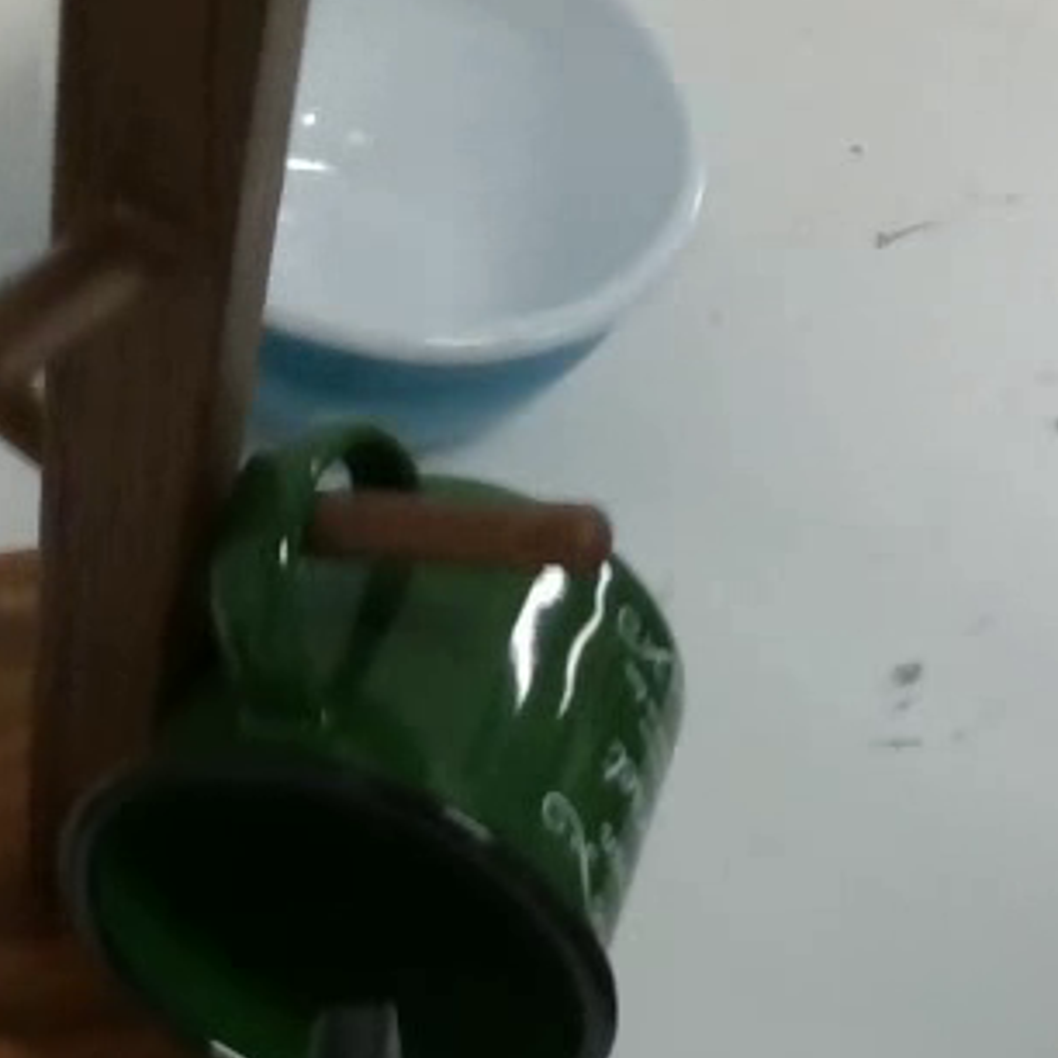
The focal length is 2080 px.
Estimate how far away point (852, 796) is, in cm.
48.8
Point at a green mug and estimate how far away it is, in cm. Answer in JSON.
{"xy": [395, 800], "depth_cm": 30.2}
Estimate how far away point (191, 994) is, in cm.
36.9
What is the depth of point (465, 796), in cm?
30.5
